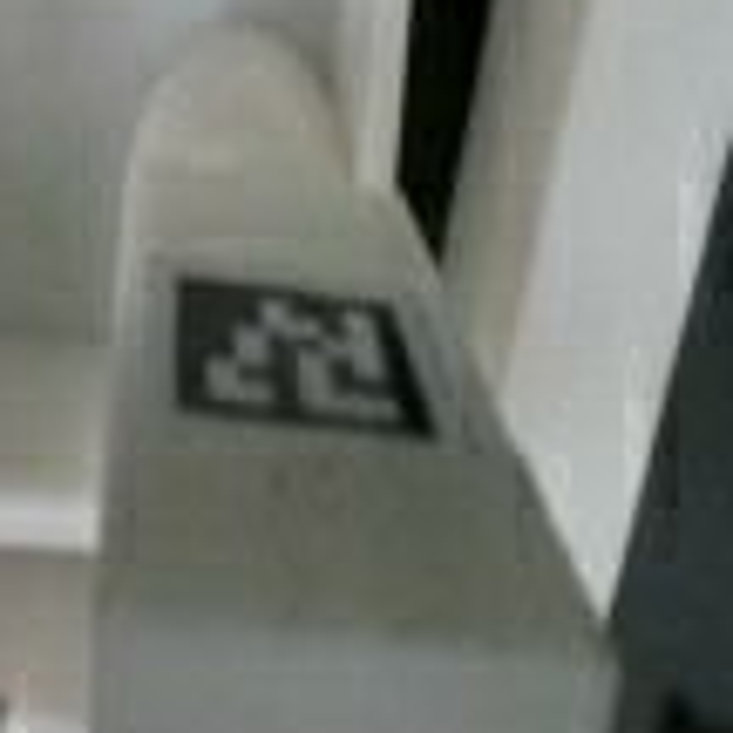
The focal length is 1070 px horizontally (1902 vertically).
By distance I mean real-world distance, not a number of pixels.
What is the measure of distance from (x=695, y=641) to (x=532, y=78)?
0.08 meters

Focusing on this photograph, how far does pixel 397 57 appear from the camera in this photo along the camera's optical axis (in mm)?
124

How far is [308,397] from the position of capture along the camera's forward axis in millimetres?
83

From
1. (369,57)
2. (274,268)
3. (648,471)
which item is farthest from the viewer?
(648,471)

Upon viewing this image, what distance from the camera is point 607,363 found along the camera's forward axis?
0.14 metres

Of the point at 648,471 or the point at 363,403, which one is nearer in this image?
the point at 363,403

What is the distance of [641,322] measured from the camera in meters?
0.14

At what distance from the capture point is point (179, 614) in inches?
2.39

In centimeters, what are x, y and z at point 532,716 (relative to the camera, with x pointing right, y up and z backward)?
(1.0, -1.1, -6.5)

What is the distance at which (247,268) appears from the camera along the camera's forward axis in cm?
10.0

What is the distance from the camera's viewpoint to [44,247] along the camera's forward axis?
149 mm

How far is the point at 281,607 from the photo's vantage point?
6.3cm

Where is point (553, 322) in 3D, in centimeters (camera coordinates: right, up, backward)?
(2.3, 0.3, -13.7)

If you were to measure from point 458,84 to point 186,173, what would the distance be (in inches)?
2.08

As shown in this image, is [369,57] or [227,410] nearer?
[227,410]

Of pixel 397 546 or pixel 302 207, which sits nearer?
pixel 397 546

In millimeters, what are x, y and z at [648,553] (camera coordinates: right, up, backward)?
(46, -17, -185)

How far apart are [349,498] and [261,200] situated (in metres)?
0.05

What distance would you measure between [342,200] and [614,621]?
0.09m

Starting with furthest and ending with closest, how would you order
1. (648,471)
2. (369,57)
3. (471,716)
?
(648,471) → (369,57) → (471,716)

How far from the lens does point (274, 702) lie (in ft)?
0.20

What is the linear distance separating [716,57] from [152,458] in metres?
0.08

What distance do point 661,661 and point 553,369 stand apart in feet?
0.21
